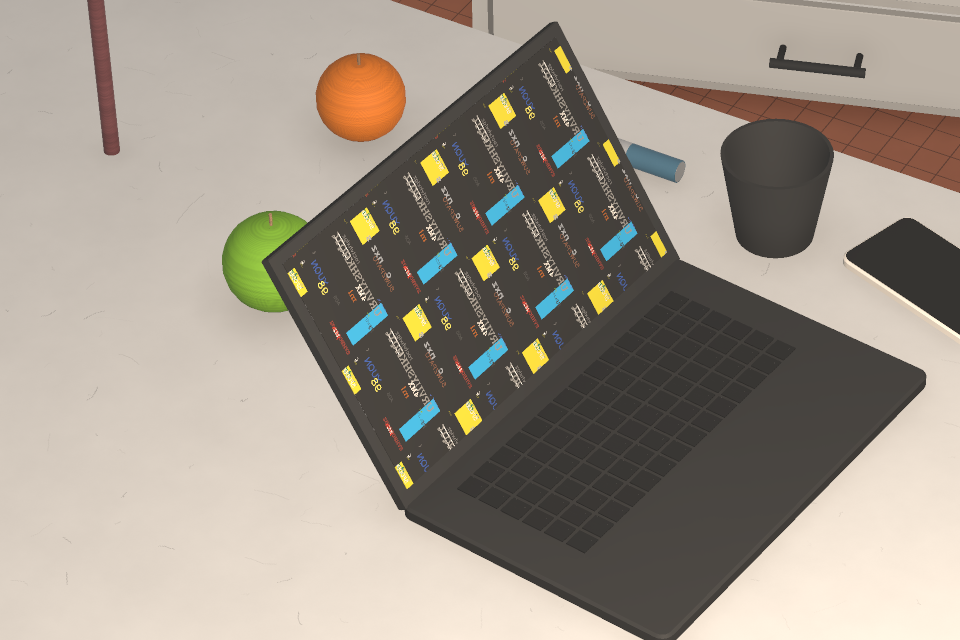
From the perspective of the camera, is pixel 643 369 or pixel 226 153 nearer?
pixel 643 369

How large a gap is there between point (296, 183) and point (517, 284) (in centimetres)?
28.0

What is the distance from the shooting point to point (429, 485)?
2801mm

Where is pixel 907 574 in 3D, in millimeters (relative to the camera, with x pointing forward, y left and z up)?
(2739, -295, -176)

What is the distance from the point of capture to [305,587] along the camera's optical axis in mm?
2744

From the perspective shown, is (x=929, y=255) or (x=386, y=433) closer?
(x=386, y=433)

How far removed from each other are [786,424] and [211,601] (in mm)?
434

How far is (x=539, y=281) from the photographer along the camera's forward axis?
2887 millimetres

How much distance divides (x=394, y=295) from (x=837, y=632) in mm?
392

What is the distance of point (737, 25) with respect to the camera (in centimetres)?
433.6

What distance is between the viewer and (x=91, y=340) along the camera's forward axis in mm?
2946

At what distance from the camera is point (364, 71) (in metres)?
3.080

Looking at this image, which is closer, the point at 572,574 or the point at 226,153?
the point at 572,574

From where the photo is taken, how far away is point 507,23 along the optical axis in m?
4.402

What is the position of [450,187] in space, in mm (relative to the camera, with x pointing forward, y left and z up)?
(2838, 21, 95)

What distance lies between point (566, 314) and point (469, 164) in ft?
0.453

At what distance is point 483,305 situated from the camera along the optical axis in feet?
9.347
